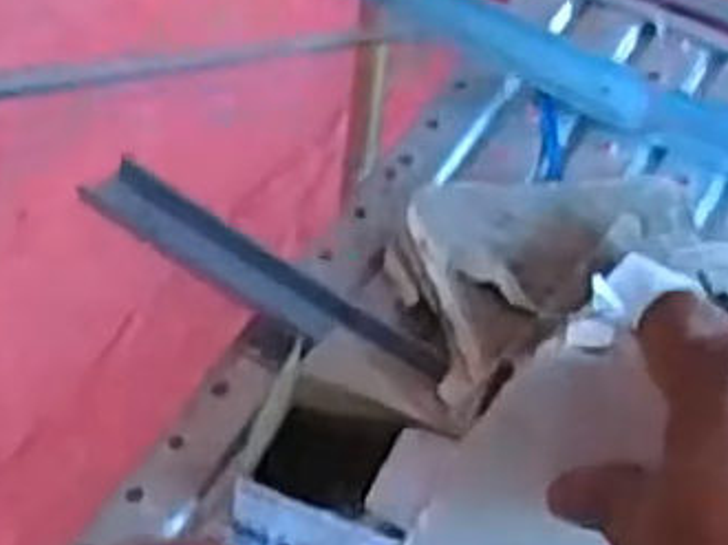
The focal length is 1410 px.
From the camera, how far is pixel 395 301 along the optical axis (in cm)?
105.5

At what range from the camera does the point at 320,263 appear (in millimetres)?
1097

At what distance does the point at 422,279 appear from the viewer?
3.399ft

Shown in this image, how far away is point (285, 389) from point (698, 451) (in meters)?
0.528

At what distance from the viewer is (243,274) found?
1046mm

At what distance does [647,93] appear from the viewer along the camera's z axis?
4.001 ft

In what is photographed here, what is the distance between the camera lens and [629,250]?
3.463 feet

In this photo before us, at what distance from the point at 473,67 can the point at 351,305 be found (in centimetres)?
28.6

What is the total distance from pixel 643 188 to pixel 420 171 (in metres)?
0.178

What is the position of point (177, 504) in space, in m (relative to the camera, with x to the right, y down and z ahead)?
(-0.127, 0.157, 0.955)

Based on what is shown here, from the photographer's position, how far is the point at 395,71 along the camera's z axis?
1.691m

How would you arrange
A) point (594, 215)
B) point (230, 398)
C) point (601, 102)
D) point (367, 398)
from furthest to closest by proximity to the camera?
1. point (601, 102)
2. point (594, 215)
3. point (230, 398)
4. point (367, 398)

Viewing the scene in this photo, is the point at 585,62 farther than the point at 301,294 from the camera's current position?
Yes

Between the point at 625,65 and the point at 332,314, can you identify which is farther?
the point at 625,65

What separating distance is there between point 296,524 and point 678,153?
1.628ft

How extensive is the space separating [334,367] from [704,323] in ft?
1.696

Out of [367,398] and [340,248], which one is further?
[340,248]

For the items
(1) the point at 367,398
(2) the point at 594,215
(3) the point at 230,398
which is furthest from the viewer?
(2) the point at 594,215

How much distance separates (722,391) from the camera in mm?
401

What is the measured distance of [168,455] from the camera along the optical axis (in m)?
0.974

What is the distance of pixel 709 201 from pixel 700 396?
78.1 cm

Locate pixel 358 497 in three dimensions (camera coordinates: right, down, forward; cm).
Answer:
(-0.4, 14.1, 89.0)

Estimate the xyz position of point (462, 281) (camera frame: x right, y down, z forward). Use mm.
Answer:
(71, 6, 1040)
